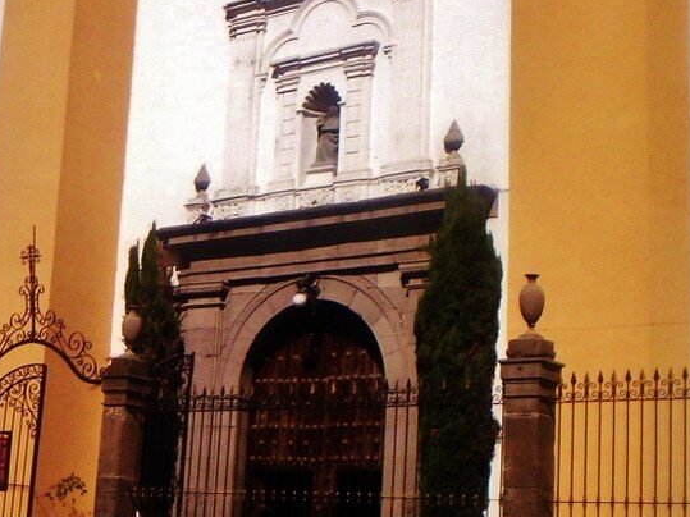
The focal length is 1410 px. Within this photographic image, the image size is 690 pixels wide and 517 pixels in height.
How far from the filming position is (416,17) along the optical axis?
14.5 metres

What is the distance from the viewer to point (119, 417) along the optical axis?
12.2m

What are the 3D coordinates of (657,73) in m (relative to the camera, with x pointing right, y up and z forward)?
(2.75, 1.63, 12.61)

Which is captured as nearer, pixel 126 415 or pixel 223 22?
pixel 126 415

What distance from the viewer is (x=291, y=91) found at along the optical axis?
609 inches

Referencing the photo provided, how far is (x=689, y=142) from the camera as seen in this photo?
1274 centimetres

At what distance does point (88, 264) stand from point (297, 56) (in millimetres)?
3347

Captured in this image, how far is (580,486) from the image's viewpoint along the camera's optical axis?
11776 millimetres

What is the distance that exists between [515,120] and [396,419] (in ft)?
9.80

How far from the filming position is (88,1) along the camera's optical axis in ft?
53.9

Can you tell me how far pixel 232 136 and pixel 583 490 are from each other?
20.1ft

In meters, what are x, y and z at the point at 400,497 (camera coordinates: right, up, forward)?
(0.47, -2.05, 12.24)

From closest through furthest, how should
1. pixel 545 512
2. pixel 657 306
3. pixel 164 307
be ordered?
1. pixel 545 512
2. pixel 657 306
3. pixel 164 307

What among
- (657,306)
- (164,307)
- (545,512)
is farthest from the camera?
(164,307)

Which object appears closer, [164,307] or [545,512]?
[545,512]

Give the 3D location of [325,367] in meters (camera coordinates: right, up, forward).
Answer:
(-0.20, -1.13, 14.61)

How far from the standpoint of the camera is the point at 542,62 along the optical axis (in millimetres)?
13111

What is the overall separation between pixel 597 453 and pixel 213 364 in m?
4.86

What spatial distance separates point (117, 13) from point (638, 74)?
22.9ft

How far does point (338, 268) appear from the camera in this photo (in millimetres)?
14284

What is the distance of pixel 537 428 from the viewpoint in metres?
10.2

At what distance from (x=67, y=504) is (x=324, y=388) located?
127 inches

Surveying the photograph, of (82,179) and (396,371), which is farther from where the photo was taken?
(82,179)
